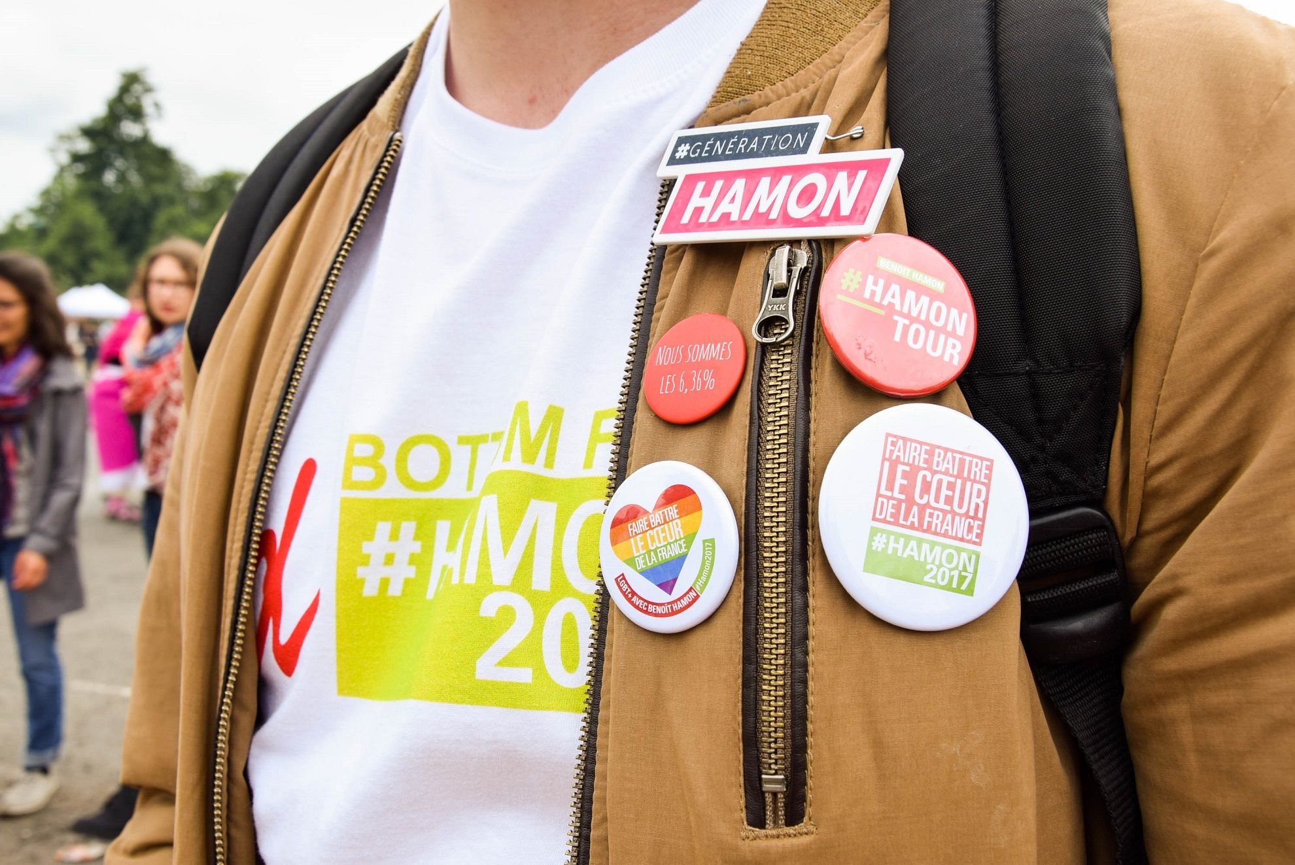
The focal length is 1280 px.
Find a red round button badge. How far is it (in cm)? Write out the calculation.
Pixel: (898, 315)
Endpoints: (846, 248), (948, 384)
Size in pixels = √((948 − 846)² + (384 − 248)²) = 170 px
Physical size ≈ 4.3 cm
Distance = focal length × physical size ÷ size in pixels = 1280 × 4.3 ÷ 170 = 32.4 cm
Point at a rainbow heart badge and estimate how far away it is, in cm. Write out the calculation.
Pixel: (668, 546)
Endpoints: (664, 632), (673, 461)
Size in pixels = √((673 − 664)² + (632 − 461)²) = 171 px
Physical size ≈ 4.4 cm
Distance = focal length × physical size ÷ size in pixels = 1280 × 4.4 ÷ 171 = 32.9 cm
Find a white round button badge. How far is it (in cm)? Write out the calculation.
Pixel: (922, 517)
Endpoints: (891, 408), (956, 626)
Size in pixels = √((956 − 891)² + (626 − 408)²) = 227 px
Physical size ≈ 5.6 cm
Distance = focal length × physical size ÷ size in pixels = 1280 × 5.6 ÷ 227 = 31.6 cm
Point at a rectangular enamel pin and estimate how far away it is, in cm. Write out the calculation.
Pixel: (782, 197)
Endpoints: (660, 218), (894, 182)
Size in pixels = √((894 − 660)² + (218 − 182)²) = 237 px
Physical size ≈ 6.5 cm
Distance = focal length × physical size ÷ size in pixels = 1280 × 6.5 ÷ 237 = 35.1 cm
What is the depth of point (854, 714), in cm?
30.7
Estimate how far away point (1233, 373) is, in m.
0.309
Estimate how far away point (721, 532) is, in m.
0.324
